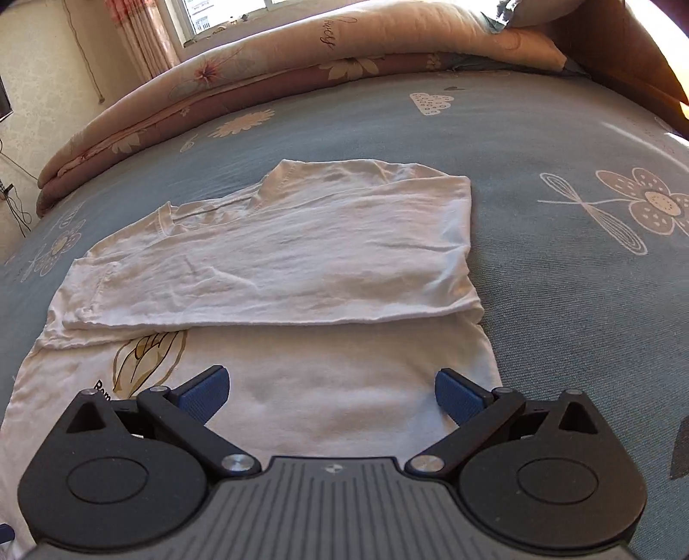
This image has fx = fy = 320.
closest between the point at <462, 393> and the chest at <301, 258> ... The point at <462, 393>
camera depth of the point at <363, 418> ... 14 cm
the point at <67, 272> or the point at <166, 410> in front ... The point at <166, 410>
Distance (the point at <67, 272>, the chest at <301, 258>) ... 42 cm
3D dist the point at <462, 393> to the point at <407, 286> ... 9 cm
the point at <319, 84> distance from lens ... 68 cm
viewer distance to the point at <516, 103> ... 38 cm
